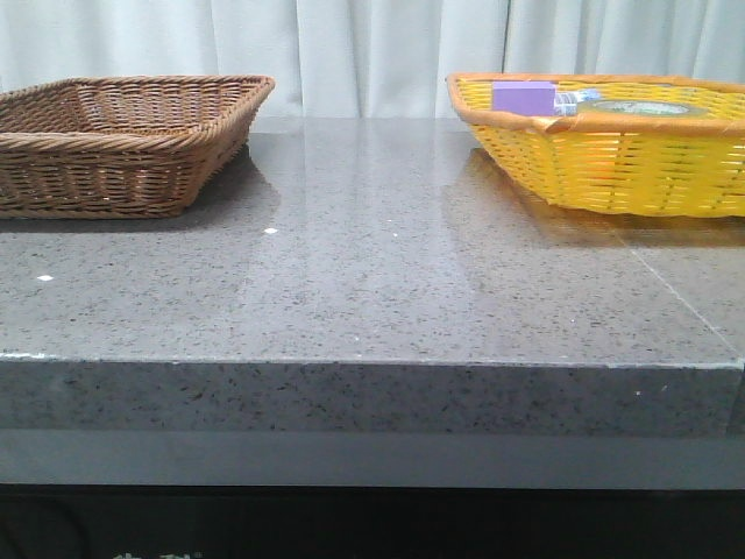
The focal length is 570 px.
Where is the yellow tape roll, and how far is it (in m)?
(622, 107), 0.573 m
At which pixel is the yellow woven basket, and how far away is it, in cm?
(693, 163), 34.0 cm
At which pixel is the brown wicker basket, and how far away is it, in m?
(80, 146), 0.359 m
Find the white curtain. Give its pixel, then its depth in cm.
(325, 58), 79.7 cm
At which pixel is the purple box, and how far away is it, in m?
(526, 97), 0.568 m
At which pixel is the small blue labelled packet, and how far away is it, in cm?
(565, 104), 64.0 cm
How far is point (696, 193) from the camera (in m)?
0.35
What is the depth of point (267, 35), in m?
0.79
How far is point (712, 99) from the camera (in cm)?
61.7
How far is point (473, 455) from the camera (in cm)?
29.4
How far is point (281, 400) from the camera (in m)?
0.26
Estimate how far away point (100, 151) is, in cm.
35.9
